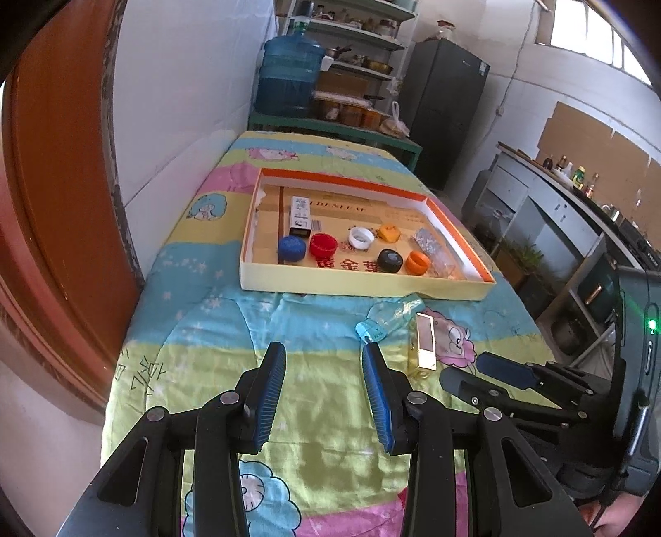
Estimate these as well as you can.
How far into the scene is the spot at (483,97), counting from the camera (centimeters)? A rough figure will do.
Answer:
Around 160 centimeters
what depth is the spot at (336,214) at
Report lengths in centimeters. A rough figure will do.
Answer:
Around 36 centimeters
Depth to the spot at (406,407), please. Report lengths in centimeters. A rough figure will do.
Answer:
Around 7 centimeters
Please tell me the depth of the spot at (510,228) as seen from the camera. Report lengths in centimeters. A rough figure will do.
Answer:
Around 118 centimeters
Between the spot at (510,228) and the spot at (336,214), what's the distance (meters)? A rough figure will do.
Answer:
Around 1.36 meters
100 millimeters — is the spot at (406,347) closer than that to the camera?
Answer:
No
